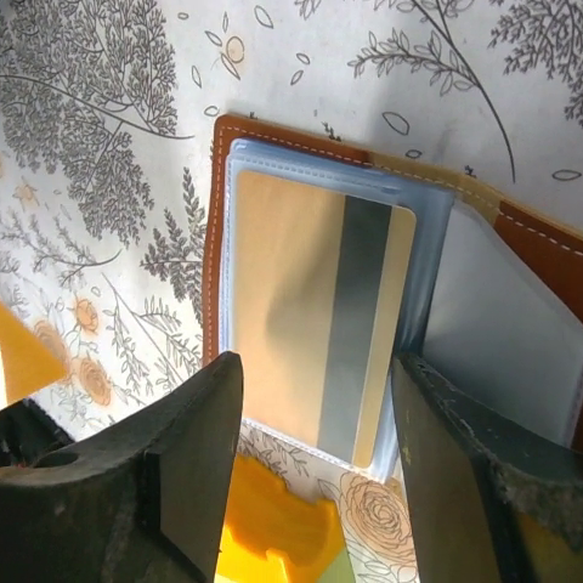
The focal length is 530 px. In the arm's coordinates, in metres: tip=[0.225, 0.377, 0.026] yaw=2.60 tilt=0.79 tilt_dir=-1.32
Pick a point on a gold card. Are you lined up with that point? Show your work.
Gold card: at (320, 252)
Where the gripper would land if lowered vertically: (330, 353)
Error right in the picture ≈ -0.002 m
Error up in the picture ≈ 0.030 m
Picture right, in the arm's axes = (cos(yaw), sin(yaw)) = (cos(2.60), sin(2.60)) = (-0.857, 0.516)
Picture up, in the arm's axes = (-sin(yaw), cos(yaw)) = (-0.516, -0.857)
Move = error right × picture right + error up × picture up = -0.002 × (-0.857, 0.516) + 0.030 × (-0.516, -0.857) = (-0.014, -0.027) m
Target = tip + move = (0.225, 0.377) + (-0.014, -0.027) = (0.211, 0.350) m
Length of the move = √((-0.014)² + (-0.027)²) = 0.030 m
Lined up (within 0.02 m)? 0.030 ≥ 0.02, so no
